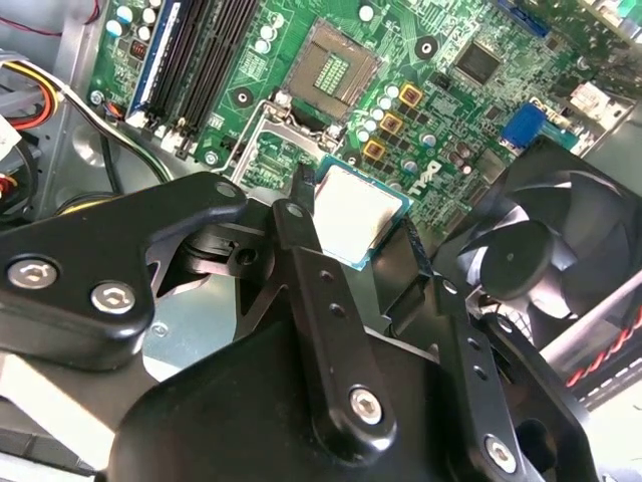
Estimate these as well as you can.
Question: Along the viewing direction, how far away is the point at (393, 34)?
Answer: ~21.2cm

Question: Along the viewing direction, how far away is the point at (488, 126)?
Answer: ~23.6cm

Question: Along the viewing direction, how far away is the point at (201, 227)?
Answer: ~9.6cm

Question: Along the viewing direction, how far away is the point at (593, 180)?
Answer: ~15.6cm

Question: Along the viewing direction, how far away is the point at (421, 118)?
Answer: ~23.4cm

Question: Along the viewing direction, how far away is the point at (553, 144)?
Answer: ~17.4cm

